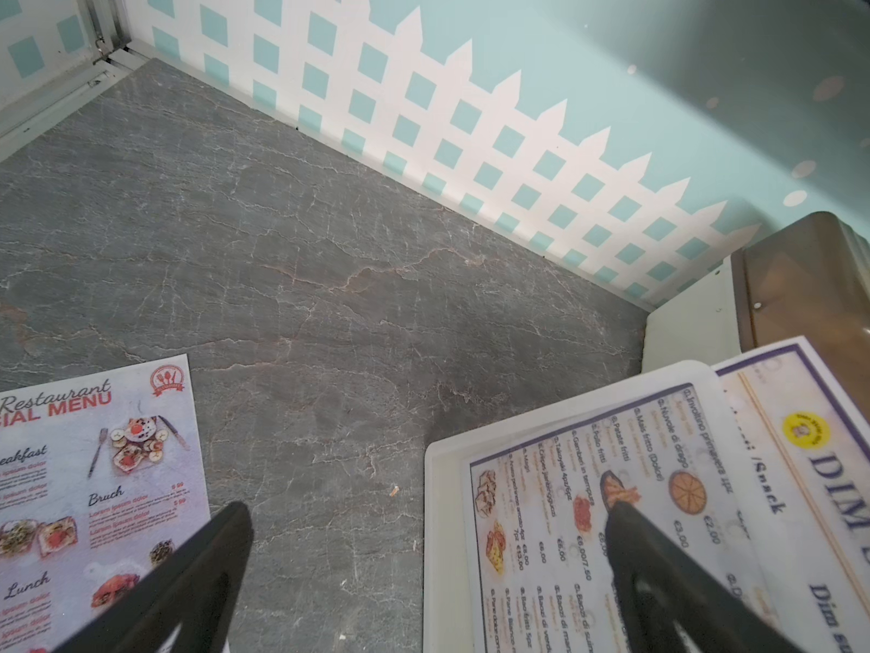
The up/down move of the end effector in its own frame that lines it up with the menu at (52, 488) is 99 mm down.
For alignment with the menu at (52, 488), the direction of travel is left.
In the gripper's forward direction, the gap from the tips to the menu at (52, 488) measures 91 mm.
